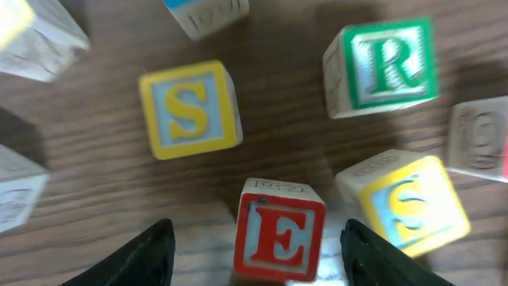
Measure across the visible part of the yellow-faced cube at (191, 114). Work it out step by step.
True size ≈ 3.0 cm
Edge pixels: (182, 67), (199, 153)
Size in the image = √((199 − 182)² + (153 − 67)²) = 88 px
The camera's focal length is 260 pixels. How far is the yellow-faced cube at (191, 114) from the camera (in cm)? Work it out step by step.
Depth = focal length × true size / size in the image = 260 × 3.0 / 88 = 8.9 cm
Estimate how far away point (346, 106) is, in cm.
9.1
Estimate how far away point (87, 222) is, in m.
0.12
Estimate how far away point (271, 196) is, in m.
0.09
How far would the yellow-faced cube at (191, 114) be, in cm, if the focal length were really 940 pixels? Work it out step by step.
Depth = focal length × true size / size in the image = 940 × 3.0 / 88 = 32.0 cm
